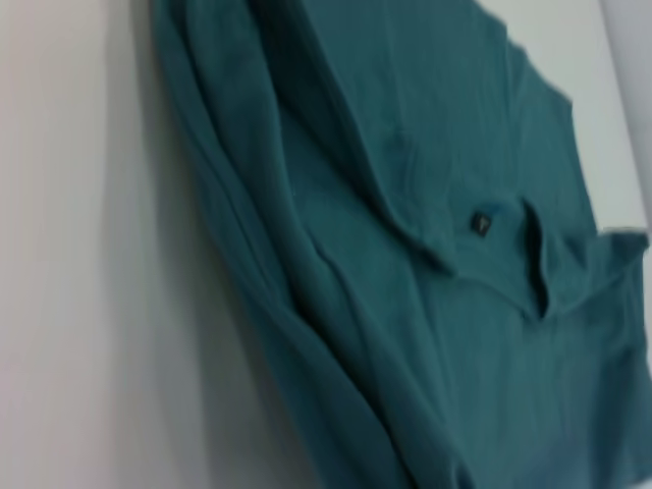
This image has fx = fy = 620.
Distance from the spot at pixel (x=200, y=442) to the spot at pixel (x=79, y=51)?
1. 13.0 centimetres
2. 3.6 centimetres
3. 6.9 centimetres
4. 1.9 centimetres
1

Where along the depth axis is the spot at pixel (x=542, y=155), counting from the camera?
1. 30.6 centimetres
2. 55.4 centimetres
2

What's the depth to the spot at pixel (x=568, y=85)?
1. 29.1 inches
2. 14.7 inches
1

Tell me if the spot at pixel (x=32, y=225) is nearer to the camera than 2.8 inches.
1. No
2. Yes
1

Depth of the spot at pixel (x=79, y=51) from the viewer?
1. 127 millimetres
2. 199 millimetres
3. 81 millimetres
2

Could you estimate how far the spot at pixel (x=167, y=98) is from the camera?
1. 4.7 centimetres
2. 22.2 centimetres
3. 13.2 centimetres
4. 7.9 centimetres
2

